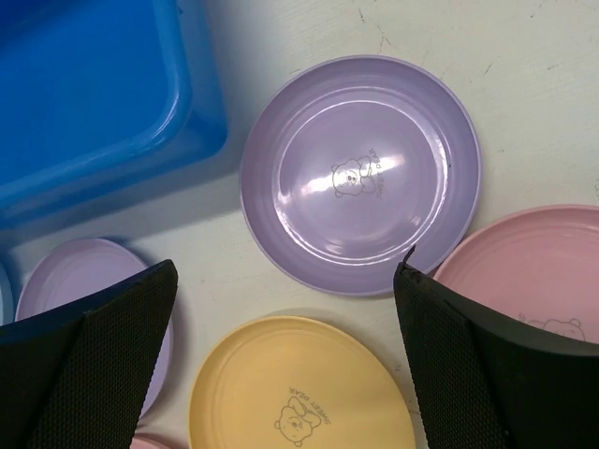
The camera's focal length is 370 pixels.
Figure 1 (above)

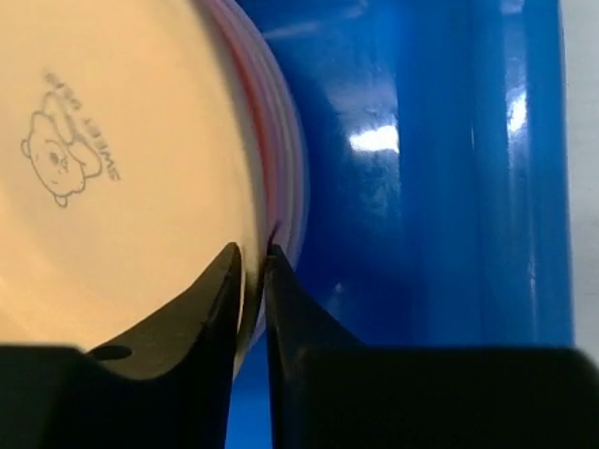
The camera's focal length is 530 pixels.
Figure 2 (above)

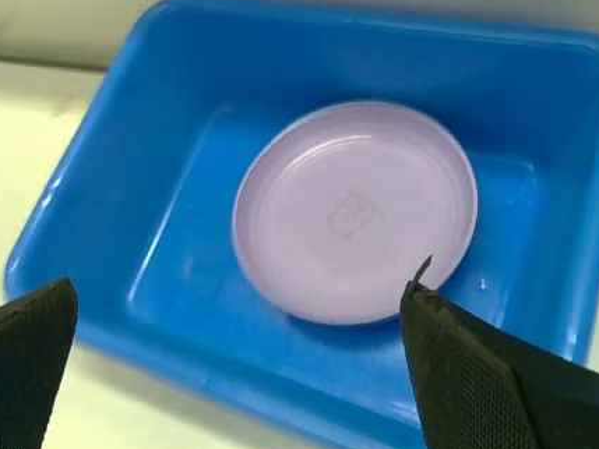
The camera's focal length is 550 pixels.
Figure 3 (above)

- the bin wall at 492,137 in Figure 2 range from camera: 12.8 cm.
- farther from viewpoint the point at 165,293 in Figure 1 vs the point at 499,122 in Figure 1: The point at 499,122 in Figure 1.
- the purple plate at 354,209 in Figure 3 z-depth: 48.1 cm.
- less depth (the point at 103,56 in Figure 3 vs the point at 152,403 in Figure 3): The point at 152,403 in Figure 3.
